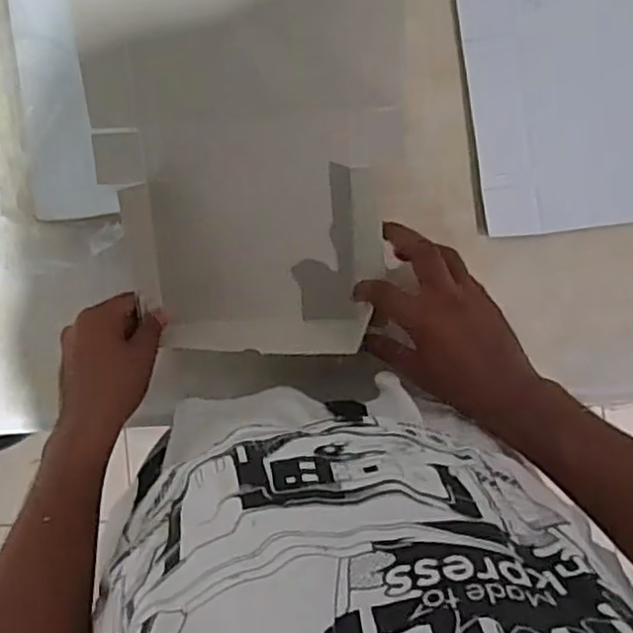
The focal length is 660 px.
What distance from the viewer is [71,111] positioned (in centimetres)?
50.9

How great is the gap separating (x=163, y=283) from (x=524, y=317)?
0.945 feet

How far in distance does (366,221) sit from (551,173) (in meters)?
0.15

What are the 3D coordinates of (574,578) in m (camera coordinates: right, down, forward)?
(0.097, 0.099, 0.273)

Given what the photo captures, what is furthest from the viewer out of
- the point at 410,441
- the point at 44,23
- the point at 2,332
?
the point at 2,332

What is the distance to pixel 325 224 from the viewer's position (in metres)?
0.51

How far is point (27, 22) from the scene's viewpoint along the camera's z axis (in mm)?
499

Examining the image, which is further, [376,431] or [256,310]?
[256,310]

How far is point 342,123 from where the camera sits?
484 millimetres

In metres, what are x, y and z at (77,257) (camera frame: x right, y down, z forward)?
(-0.202, -0.050, 0.531)

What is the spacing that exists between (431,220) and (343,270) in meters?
0.08

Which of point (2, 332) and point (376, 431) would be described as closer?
point (376, 431)

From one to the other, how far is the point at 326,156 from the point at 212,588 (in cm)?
32.7

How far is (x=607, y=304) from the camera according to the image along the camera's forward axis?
1.757 ft

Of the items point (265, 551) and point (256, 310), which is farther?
point (256, 310)

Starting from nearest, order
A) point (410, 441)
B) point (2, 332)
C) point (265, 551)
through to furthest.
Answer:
point (265, 551) → point (410, 441) → point (2, 332)

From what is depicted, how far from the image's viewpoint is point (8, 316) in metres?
0.56

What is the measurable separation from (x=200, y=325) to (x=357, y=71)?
23.4cm

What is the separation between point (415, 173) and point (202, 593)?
37.0 centimetres

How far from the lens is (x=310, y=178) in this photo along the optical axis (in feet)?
1.65

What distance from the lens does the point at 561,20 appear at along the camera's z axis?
51.1cm

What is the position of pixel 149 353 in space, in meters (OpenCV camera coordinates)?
(-0.124, 0.026, 0.477)

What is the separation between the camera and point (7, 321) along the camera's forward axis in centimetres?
55.6
